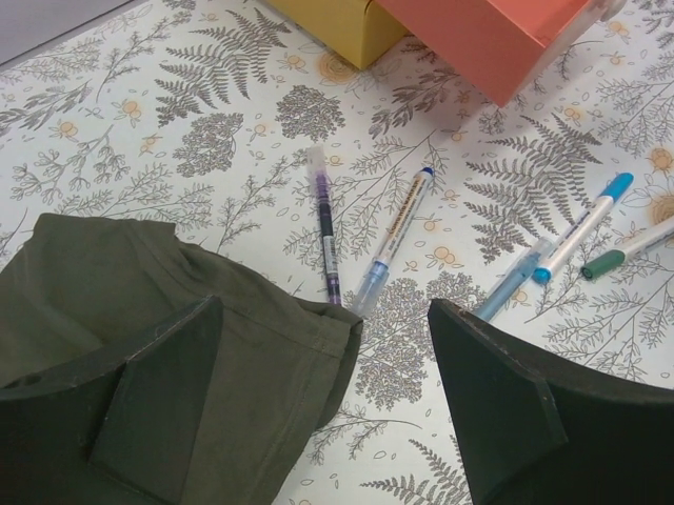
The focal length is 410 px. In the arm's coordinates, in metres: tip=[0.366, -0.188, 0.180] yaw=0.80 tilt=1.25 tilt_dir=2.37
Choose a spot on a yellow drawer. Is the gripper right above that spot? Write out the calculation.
Yellow drawer: pixel (342, 21)
Spot straight below the gripper: (326, 352)
Gap right in the image ≈ 0.010 m
Gap up in the image ≈ 0.264 m
Image right, in the arm's axes = (cos(yaw), sin(yaw)) = (cos(0.80), sin(0.80)) = (0.697, 0.717)
Image up, in the arm's axes = (-sin(yaw), cos(yaw)) = (-0.717, 0.697)
Move = gap right * image right + gap up * image up = 0.010 * (0.697, 0.717) + 0.264 * (-0.717, 0.697) = (-0.182, 0.191) m
New position = tip + move = (0.366, -0.188) + (-0.182, 0.191) = (0.184, 0.003) m
Distance to move = sqrt((-0.182)^2 + 0.191^2) = 0.264 m
Lined up (within 0.02 m)? 0.264 >= 0.02, so no
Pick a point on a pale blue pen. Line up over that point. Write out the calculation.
Pale blue pen: pixel (511, 284)
Spot straight below the gripper: (326, 352)
Gap right in the image ≈ 0.135 m
Gap up in the image ≈ 0.053 m
Image right, in the arm's axes = (cos(yaw), sin(yaw)) = (cos(0.80), sin(0.80)) = (0.697, 0.717)
Image up, in the arm's axes = (-sin(yaw), cos(yaw)) = (-0.717, 0.697)
Move = gap right * image right + gap up * image up = 0.135 * (0.697, 0.717) + 0.053 * (-0.717, 0.697) = (0.056, 0.134) m
New position = tip + move = (0.366, -0.188) + (0.056, 0.134) = (0.422, -0.054) m
Distance to move = sqrt(0.056^2 + 0.134^2) = 0.145 m
Lined up to begin with (within 0.02 m)? 0.145 >= 0.02, so no
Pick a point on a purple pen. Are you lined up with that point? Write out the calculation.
Purple pen: pixel (326, 221)
Spot straight below the gripper: (326, 352)
Gap right in the image ≈ -0.001 m
Gap up in the image ≈ 0.104 m
Image right, in the arm's axes = (cos(yaw), sin(yaw)) = (cos(0.80), sin(0.80)) = (0.697, 0.717)
Image up, in the arm's axes = (-sin(yaw), cos(yaw)) = (-0.717, 0.697)
Move = gap right * image right + gap up * image up = -0.001 * (0.697, 0.717) + 0.104 * (-0.717, 0.697) = (-0.075, 0.072) m
New position = tip + move = (0.366, -0.188) + (-0.075, 0.072) = (0.291, -0.116) m
Distance to move = sqrt((-0.075)^2 + 0.072^2) = 0.104 m
Lined up (within 0.02 m)? 0.104 >= 0.02, so no
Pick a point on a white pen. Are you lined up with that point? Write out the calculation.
White pen: pixel (395, 237)
Spot straight below the gripper: (326, 352)
Gap right in the image ≈ 0.052 m
Gap up in the image ≈ 0.090 m
Image right, in the arm's axes = (cos(yaw), sin(yaw)) = (cos(0.80), sin(0.80)) = (0.697, 0.717)
Image up, in the arm's axes = (-sin(yaw), cos(yaw)) = (-0.717, 0.697)
Move = gap right * image right + gap up * image up = 0.052 * (0.697, 0.717) + 0.090 * (-0.717, 0.697) = (-0.028, 0.100) m
New position = tip + move = (0.366, -0.188) + (-0.028, 0.100) = (0.338, -0.088) m
Distance to move = sqrt((-0.028)^2 + 0.100^2) = 0.104 m
Lined up (within 0.02 m)? 0.104 >= 0.02, so no
